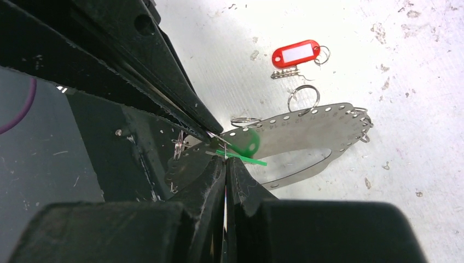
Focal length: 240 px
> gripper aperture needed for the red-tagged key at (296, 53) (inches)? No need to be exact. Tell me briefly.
About 1 in, judging by the image.
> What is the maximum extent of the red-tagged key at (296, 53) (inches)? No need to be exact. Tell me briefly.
2 in end to end.
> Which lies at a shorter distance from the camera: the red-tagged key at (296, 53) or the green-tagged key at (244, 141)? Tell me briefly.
Closer: the green-tagged key
